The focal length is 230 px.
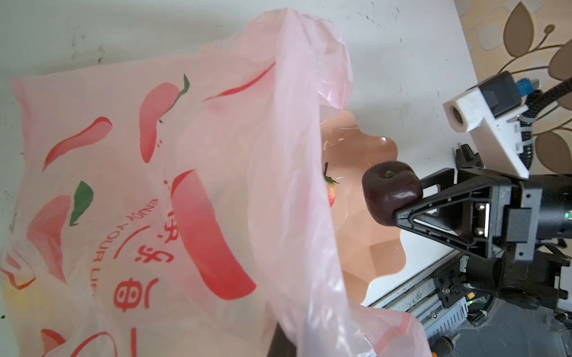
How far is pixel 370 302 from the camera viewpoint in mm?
378

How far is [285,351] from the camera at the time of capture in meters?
0.073

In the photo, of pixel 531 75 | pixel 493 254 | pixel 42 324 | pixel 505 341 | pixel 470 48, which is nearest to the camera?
pixel 42 324

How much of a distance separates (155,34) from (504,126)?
1.365 feet

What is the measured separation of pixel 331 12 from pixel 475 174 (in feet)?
1.264

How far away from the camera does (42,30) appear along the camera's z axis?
0.291 meters

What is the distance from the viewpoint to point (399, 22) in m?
0.517

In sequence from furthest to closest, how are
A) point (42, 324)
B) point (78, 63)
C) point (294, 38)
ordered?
1. point (78, 63)
2. point (42, 324)
3. point (294, 38)

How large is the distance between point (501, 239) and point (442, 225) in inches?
1.74

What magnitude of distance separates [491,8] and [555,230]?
2.182ft

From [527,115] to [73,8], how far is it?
19.78 inches

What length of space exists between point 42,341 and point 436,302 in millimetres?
540

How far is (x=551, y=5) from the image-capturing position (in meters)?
0.493

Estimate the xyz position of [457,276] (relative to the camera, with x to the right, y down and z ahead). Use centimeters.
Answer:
(34.9, 18.6, 44.4)

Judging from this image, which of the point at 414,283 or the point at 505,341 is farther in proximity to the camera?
the point at 505,341

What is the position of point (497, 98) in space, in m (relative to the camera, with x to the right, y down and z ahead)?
(0.184, -0.065, 0.194)

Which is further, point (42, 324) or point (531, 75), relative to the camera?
point (531, 75)

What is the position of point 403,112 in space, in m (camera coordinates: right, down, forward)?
(0.246, -0.129, 0.477)

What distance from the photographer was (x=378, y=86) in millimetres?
463

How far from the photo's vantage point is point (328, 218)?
64mm

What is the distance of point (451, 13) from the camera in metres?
0.597

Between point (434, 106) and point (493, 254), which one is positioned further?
point (434, 106)

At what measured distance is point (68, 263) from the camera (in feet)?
0.478
